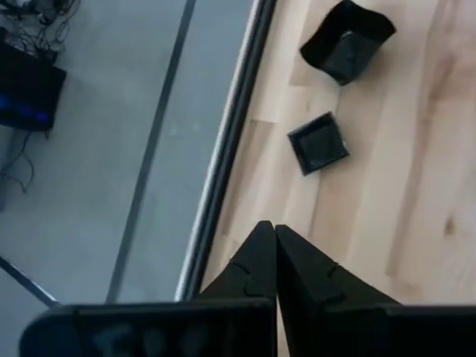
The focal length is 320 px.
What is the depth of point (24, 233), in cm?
232.4
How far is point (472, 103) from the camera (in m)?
0.332
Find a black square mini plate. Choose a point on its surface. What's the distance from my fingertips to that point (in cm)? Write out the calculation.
Where the fingertips would meet: pixel (278, 237), depth ≈ 11.0 cm
Black square mini plate: pixel (317, 142), depth ≈ 39.9 cm
Forward = object depth - fingertip depth = 39.9 - 11.0 = 28.9 cm
Right of the fingertips ≈ 7.6 cm
Down from the fingertips ≈ -6.8 cm
Straight-line distance = √(forward² + right² + down²) = √(28.9² + 7.6² + (-6.8)²) = 30.6 cm
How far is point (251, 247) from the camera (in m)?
0.084
